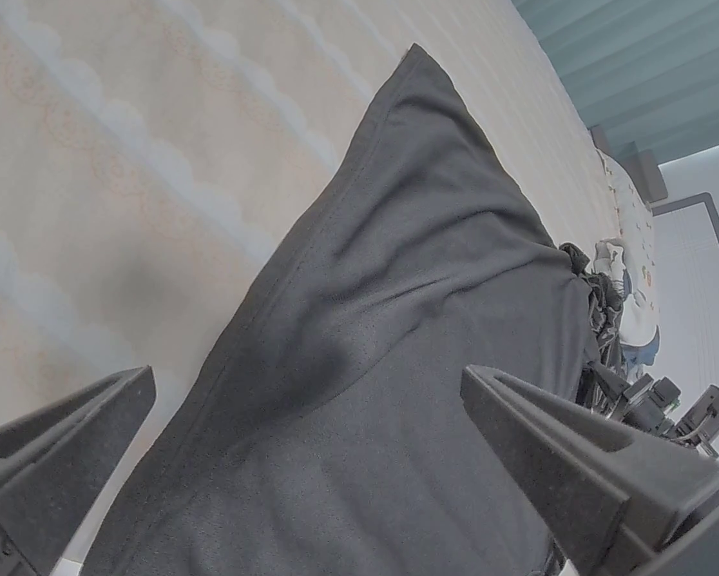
**Depth estimate for point (512, 166), please.**
Roughly 390 millimeters.

**Depth estimate for point (437, 18), please.**
Roughly 332 millimeters.

**Depth estimate for point (187, 112), please.**
Roughly 127 millimeters.

**Depth estimate for point (354, 1), please.**
Roughly 221 millimeters.

